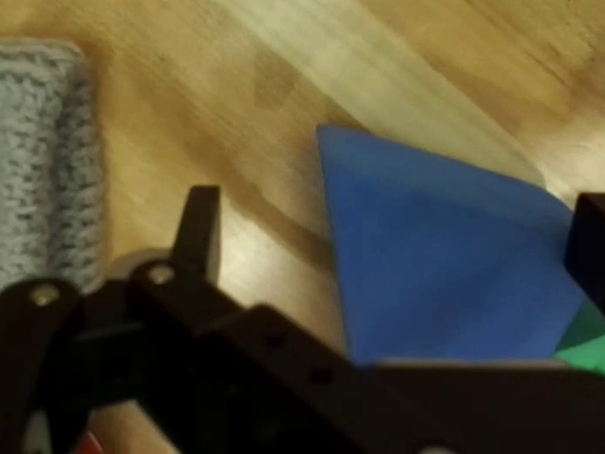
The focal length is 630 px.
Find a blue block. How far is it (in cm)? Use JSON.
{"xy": [462, 291], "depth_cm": 16.0}
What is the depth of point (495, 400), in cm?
8.8
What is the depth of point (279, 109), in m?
0.191
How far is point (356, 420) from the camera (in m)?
0.074
